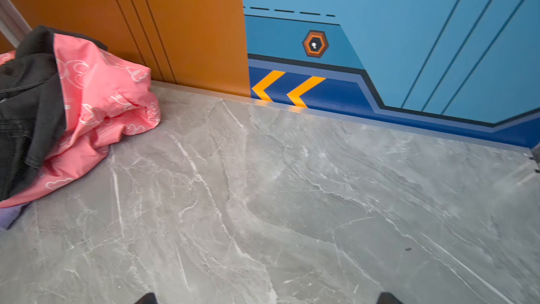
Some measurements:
If you read the photo like a line of Hebrew text, does the coral-pink cloth located at (112, 106) come after or before the middle?
after
Splitting the photo down the middle, which half would be wrong to throw away if the part of the black garment located at (11, 130) is needed, right or left?
left
Compared with panning left, does panning the camera right carry more or less chance of the black garment located at (11, 130) blocking the middle of the view?
less
